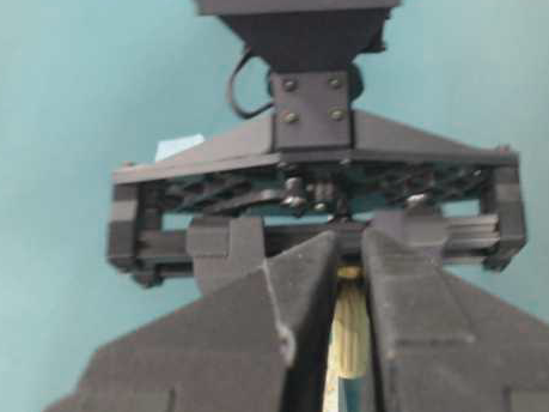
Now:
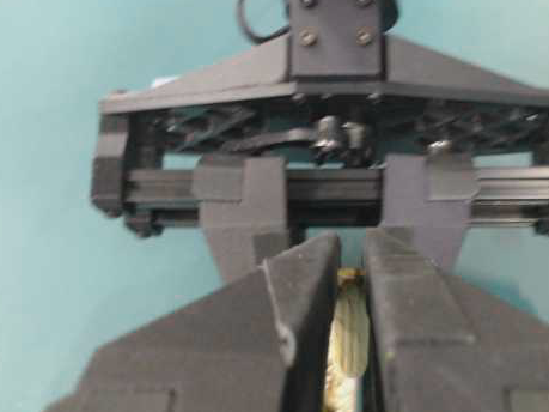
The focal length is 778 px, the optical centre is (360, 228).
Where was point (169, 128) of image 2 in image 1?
[169, 193]
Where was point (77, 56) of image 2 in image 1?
[78, 115]
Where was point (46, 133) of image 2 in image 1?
[54, 186]
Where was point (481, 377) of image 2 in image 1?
on the gripper
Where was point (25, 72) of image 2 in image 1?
[32, 129]
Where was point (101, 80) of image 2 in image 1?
[100, 138]
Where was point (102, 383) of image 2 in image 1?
on the gripper
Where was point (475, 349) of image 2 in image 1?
on the gripper
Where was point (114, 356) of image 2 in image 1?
on the gripper
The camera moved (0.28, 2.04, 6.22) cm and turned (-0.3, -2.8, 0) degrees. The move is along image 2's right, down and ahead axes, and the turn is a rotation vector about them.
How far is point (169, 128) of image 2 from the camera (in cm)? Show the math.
In image 1: (169, 193)
Lens distortion: small
Without the rotation = (169, 193) rotated by (0.3, 2.8, 0) degrees = (209, 189)
Disparity in y = 189 − 128 = 61 px
Pixels from centre = 189 − 228 = -39 px
Depth = (focal length × move down − pixels from centre × move ahead) ÷ disparity = (778 × 2.04 − (-39) × 6.22) ÷ 61 = (1587.12 − (-242.58)) ÷ 61 = 1829.7 ÷ 61 = 30.0 cm
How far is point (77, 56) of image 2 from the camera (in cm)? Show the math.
In image 1: (78, 115)
Lens distortion: small
Without the rotation = (78, 115) rotated by (0.3, 2.8, 0) degrees = (120, 113)
Disparity in y = 113 − 56 = 57 px
Pixels from centre = 113 − 228 = -115 px
Depth = (focal length × move down − pixels from centre × move ahead) ÷ disparity = (778 × 2.04 − (-115) × 6.22) ÷ 57 = (1587.12 − (-715.3)) ÷ 57 = 2302.42 ÷ 57 = 40.4 cm
